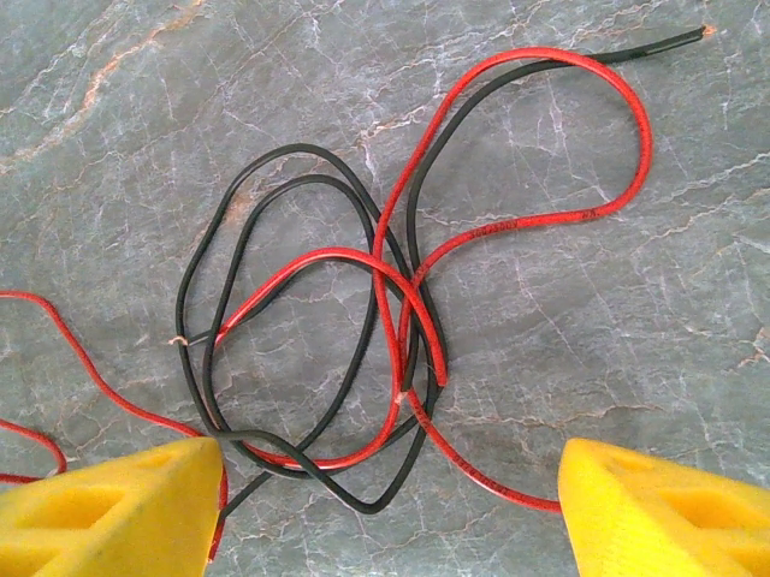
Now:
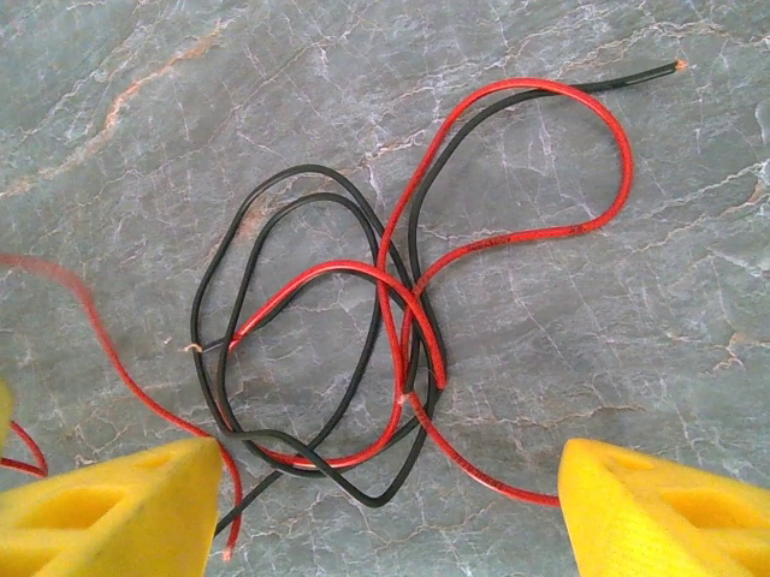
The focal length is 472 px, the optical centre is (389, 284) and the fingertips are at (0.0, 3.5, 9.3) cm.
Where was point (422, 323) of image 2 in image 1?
[422, 316]
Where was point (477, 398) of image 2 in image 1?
[480, 396]
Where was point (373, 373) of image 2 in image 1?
[369, 368]
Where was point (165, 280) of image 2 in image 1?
[149, 269]
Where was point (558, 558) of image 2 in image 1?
[566, 566]
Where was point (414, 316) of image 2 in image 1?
[413, 308]
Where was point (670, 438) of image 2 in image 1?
[689, 440]
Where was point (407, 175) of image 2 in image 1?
[405, 155]
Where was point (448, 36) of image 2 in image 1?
[449, 3]
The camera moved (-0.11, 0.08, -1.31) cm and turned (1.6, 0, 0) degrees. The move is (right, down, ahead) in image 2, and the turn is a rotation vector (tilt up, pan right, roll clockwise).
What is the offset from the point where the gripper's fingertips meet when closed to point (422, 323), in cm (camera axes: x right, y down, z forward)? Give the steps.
Match in image 1: (422, 316)
Lens distortion: small
With the camera's turn undone = (422, 316) rotated by (-1.6, 0, 0) degrees = (422, 329)
Parallax in y = 329 - 323 = 6 px, too small to triangulate
Depth: about 17.6 cm
Right of the camera = (x - centre x) * depth / focal length = (422 - 389) * 17.6 / 472 = 1.2 cm
Down from the camera = (y - centre y) * depth / focal length = (323 - 284) * 17.6 / 472 = 1.5 cm
Offset = (right, down, depth) - fingertips = (1.2, 1.5, 17.6) - (0.0, 3.5, 9.3) = (1.2, -2.0, 8.3) cm
Between the fingers? no
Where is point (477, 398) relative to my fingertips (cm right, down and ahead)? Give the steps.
Match in image 1: (480, 396)
Lens distortion: small
With the camera's turn undone = (480, 396) rotated by (-1.6, 0, 0) degrees = (481, 410)
Parallax in y = 410 - 398 = 12 px
Pixels from centre = 410 - 284 = 126 px
Depth = (focal length * move down - pixels from centre * move ahead) / parallax = (472 * 0.08 - 126 * (-1.31)) / 12 = (37.76 - (-165.06)) / 12 = 202.82 / 12 = 16.9 cm
Right of the camera = (x - centre x) * depth / focal length = (477 - 389) * 16.9 / 472 = 3.2 cm
Down from the camera = (y - centre y) * depth / focal length = (398 - 284) * 16.9 / 472 = 4.1 cm
Offset = (right, down, depth) - fingertips = (3.2, 4.1, 16.9) - (0.0, 3.5, 9.3) = (3.2, 0.6, 7.6) cm
Between the fingers? no
